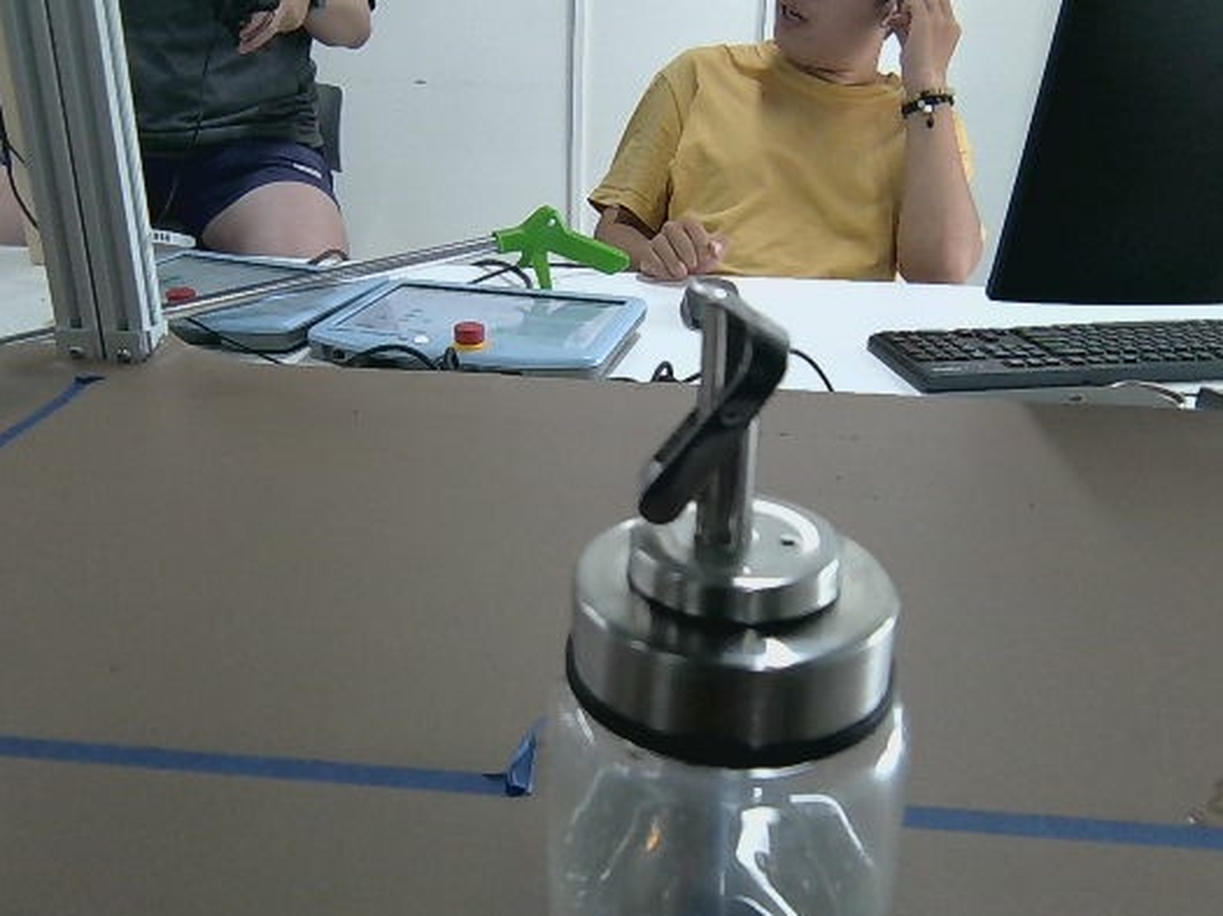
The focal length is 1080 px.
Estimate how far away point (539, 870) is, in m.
0.33
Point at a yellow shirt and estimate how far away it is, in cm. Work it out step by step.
Location: (783, 157)
Edge pixels: (619, 148), (903, 170)
Span in pixels = sqrt((903 - 619)**2 + (170 - 148)**2) = 285 px
Physical span ~ 40.9 cm
Depth = focal length * physical span / span in pixels = 1080 * 40.9 / 285 = 155.0 cm
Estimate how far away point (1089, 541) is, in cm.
53.4
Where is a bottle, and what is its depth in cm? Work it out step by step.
Location: (720, 751)
Edge pixels: (567, 652), (891, 652)
Span in pixels = 891 - 567 = 324 px
Physical span ~ 4.8 cm
Depth = focal length * physical span / span in pixels = 1080 * 4.8 / 324 = 16.0 cm
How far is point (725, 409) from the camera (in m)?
0.15
